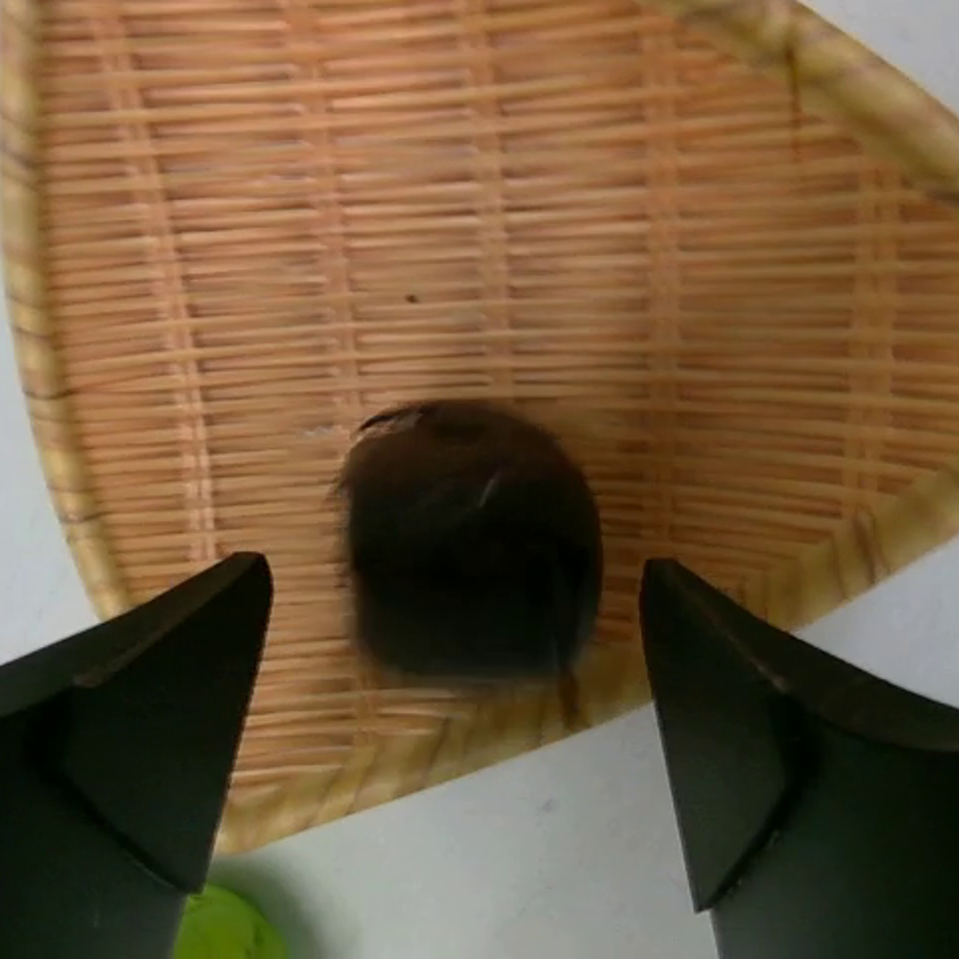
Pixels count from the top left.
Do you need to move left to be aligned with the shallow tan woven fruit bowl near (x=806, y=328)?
No.
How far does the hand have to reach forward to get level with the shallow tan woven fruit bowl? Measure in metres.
Close to 0.047 m.
